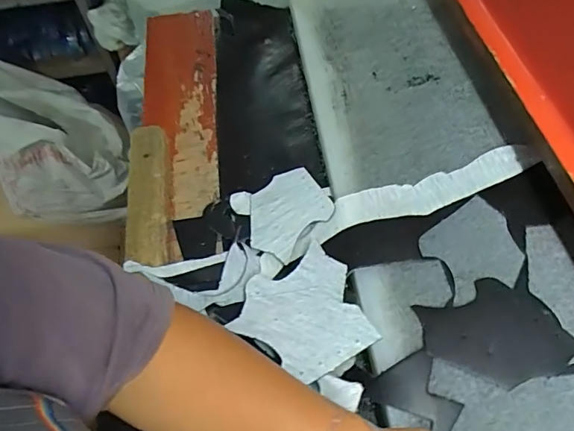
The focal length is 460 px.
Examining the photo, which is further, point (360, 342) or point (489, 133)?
point (489, 133)

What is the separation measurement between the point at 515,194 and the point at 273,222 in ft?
0.903

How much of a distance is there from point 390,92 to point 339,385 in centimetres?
39.4

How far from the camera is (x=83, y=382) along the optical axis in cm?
27.4

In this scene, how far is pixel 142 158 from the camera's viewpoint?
536mm

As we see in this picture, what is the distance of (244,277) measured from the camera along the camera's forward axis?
0.485 m

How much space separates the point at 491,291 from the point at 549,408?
11.2cm

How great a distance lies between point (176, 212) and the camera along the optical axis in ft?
1.778

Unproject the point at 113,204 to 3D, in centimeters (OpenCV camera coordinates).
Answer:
(-54.3, -3.4, 143.5)

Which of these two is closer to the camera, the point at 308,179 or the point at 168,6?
the point at 308,179

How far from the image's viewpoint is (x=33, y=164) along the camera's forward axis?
1299 millimetres

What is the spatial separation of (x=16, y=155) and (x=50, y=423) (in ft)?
4.078

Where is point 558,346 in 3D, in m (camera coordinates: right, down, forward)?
(0.248, 0.120, 0.419)

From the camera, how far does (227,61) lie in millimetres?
715

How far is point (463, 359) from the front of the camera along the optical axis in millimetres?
417

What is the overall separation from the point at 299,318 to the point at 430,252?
15.6 centimetres

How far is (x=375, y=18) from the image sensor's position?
704mm

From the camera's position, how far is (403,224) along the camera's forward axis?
0.500 m

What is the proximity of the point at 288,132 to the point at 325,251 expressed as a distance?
21.8cm

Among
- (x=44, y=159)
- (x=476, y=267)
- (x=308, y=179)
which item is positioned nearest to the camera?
(x=476, y=267)

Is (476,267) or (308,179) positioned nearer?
(476,267)

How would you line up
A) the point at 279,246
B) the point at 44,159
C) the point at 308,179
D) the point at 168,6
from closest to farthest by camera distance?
the point at 279,246 → the point at 308,179 → the point at 168,6 → the point at 44,159

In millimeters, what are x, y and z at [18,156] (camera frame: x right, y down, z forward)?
(-745, -164, 1271)
